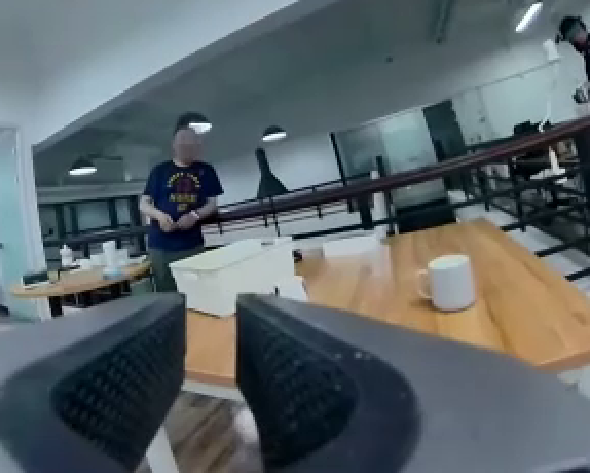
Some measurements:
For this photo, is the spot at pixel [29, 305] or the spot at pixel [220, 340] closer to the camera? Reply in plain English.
Going with the spot at pixel [220, 340].

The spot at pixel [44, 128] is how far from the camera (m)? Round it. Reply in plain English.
Around 2.5 meters.

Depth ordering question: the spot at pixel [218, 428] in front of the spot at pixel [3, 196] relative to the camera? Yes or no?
Yes

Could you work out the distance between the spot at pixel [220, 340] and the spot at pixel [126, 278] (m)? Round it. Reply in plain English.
About 1.2 meters.

